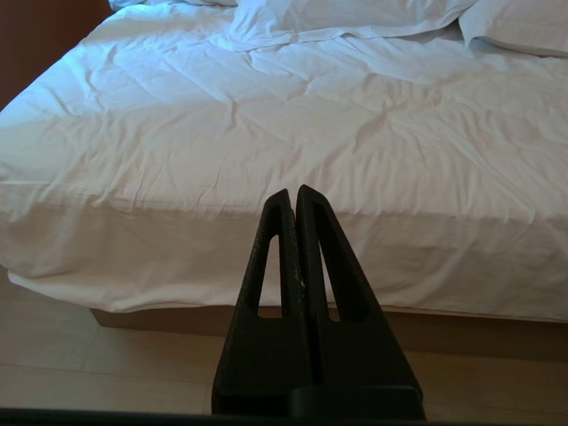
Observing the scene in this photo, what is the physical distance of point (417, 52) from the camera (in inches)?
41.31

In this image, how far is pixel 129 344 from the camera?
106.6 cm

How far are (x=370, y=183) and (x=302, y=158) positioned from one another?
12.6 centimetres

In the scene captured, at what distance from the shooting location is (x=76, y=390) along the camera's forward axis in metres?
0.978

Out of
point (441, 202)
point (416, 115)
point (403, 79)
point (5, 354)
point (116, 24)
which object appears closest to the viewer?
point (441, 202)

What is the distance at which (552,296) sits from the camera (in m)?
0.708

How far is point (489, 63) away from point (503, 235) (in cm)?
56.7

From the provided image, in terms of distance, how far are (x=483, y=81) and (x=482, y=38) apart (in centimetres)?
17.4

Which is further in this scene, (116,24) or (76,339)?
(116,24)

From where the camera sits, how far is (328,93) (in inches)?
34.11

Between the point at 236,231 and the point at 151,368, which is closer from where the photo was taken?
the point at 236,231

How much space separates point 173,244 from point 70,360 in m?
0.645

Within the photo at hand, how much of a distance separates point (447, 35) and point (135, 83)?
864mm

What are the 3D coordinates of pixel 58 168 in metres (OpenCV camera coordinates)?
(-0.408, -0.080, 0.658)

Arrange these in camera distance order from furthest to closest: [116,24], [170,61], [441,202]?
1. [116,24]
2. [170,61]
3. [441,202]

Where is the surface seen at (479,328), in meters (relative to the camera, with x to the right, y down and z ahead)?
(0.472, 0.283, 0.967)

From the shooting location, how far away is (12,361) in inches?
40.84

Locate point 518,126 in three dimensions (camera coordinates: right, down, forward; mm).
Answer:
(447, -166, 774)

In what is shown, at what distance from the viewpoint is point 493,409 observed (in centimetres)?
94.7

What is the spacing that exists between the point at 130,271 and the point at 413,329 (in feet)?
2.294

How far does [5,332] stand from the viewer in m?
1.105

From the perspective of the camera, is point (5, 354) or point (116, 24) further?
point (116, 24)

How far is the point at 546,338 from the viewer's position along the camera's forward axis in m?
0.974
